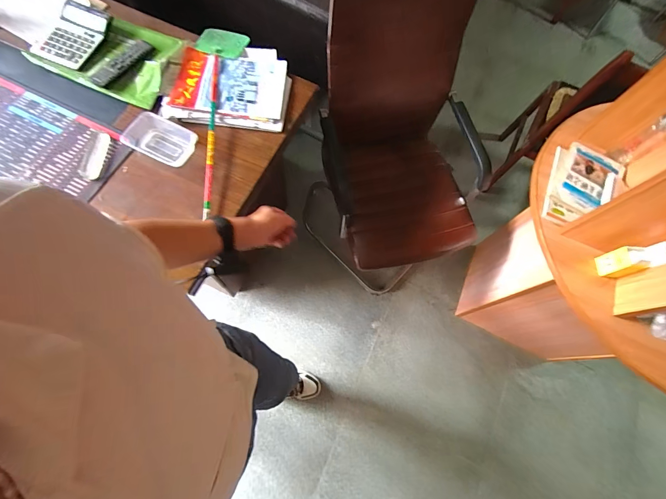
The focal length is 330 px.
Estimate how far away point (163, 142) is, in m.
0.842
